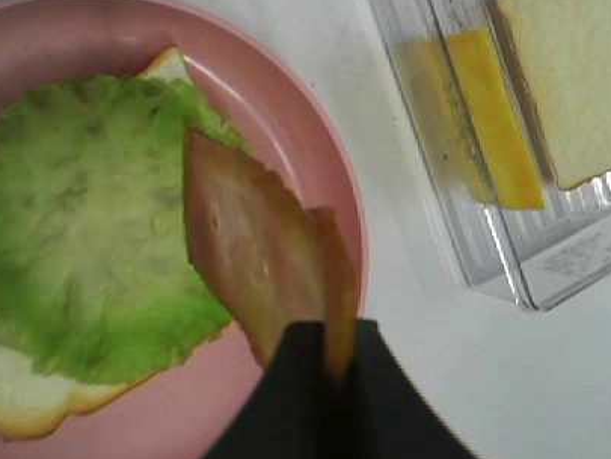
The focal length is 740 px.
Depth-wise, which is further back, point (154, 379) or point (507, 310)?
Point (507, 310).
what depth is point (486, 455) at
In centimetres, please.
About 39.2 cm.
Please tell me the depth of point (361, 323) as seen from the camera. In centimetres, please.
About 11.6 cm.
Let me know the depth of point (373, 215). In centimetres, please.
About 36.6 cm.
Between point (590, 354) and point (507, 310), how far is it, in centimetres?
About 6.4 cm.
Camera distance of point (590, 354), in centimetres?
About 42.3 cm.
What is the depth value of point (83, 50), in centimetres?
About 30.1 cm.
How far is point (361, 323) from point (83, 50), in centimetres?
About 22.6 cm.
